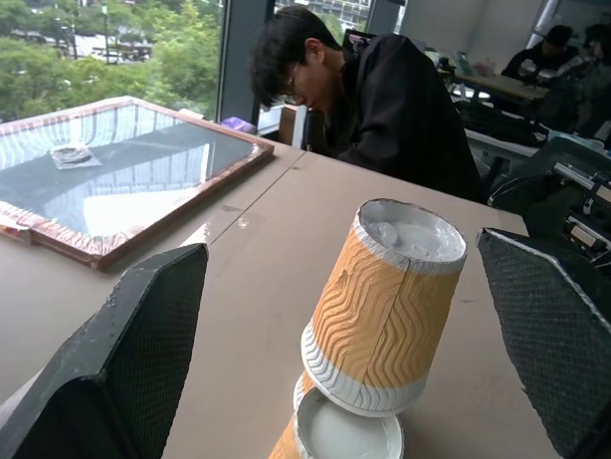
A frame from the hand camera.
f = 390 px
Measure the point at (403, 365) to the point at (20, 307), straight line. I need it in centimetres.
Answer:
Close to 29.9 centimetres.
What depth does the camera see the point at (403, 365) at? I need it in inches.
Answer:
6.9 inches from the camera.
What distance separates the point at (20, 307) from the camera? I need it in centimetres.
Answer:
It's about 30.6 centimetres away.
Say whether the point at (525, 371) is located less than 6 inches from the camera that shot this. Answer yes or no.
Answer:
Yes
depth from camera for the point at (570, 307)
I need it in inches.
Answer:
Approximately 2.6 inches.
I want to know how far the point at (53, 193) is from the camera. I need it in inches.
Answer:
Somewhere near 16.9 inches.
